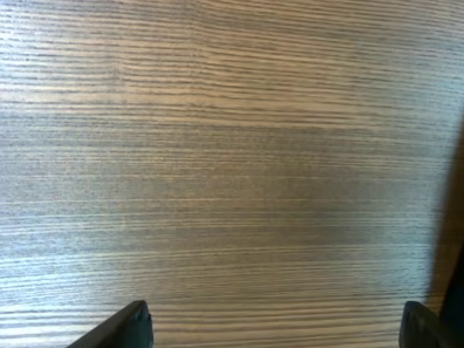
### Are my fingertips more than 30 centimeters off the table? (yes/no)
no

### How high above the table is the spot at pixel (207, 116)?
Its height is 0.0 centimeters.

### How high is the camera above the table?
It's 21.9 centimeters up.

